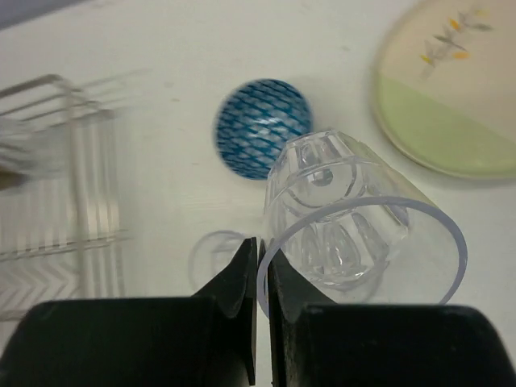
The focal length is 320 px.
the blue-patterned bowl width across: 12 centimeters
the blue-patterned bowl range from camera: 37 centimeters
